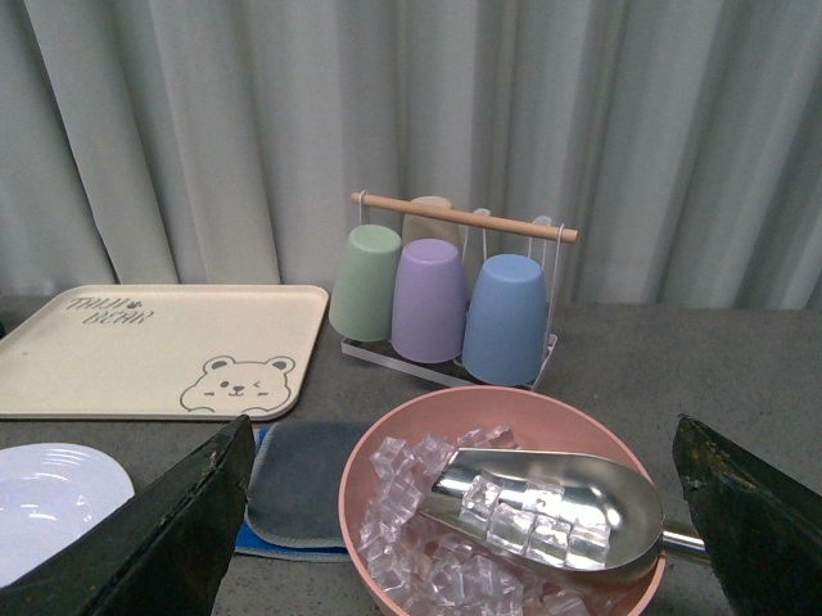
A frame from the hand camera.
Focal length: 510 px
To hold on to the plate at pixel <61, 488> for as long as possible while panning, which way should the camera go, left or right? Left.
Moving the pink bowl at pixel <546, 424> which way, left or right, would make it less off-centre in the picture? Left.
